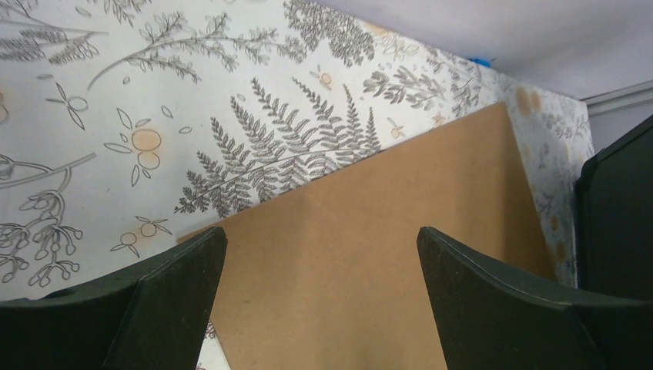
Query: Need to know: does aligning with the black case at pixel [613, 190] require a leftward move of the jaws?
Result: no
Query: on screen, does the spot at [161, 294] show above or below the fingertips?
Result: below
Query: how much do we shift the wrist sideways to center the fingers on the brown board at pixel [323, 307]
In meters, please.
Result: 0.001 m to the left
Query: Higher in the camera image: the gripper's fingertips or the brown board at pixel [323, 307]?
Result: the gripper's fingertips
